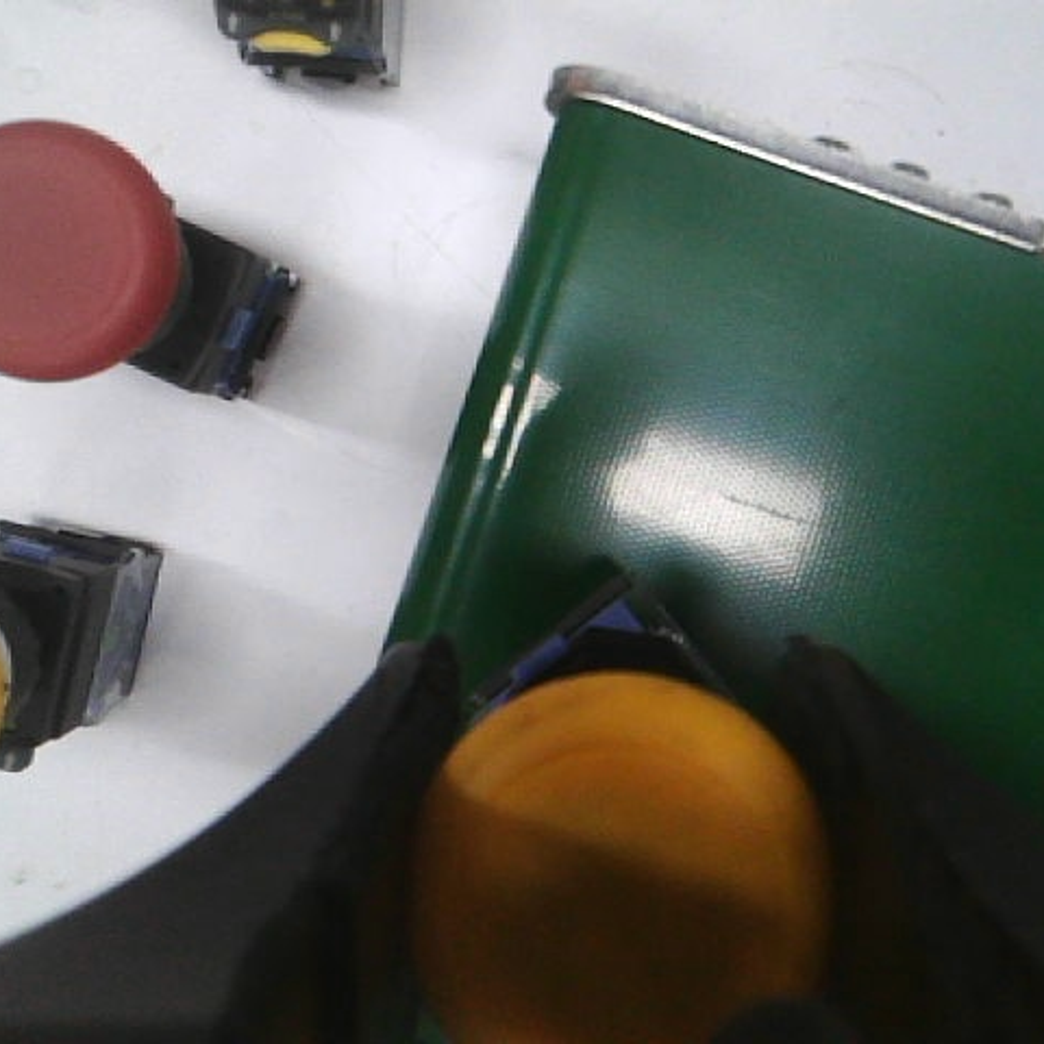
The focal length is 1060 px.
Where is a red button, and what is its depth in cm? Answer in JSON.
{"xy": [51, 251], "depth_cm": 15.7}
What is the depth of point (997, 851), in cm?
8.0
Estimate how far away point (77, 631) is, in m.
0.197
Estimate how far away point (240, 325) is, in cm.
20.5
